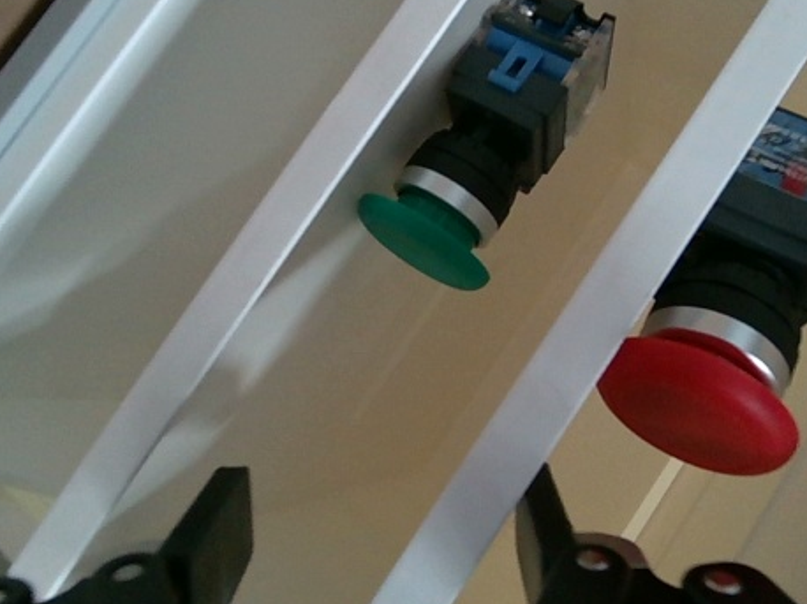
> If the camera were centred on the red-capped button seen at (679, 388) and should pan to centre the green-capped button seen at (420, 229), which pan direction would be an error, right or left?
right
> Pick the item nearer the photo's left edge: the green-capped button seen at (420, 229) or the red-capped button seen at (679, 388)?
the green-capped button
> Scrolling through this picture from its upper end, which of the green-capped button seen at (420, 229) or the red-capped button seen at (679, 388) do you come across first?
the green-capped button
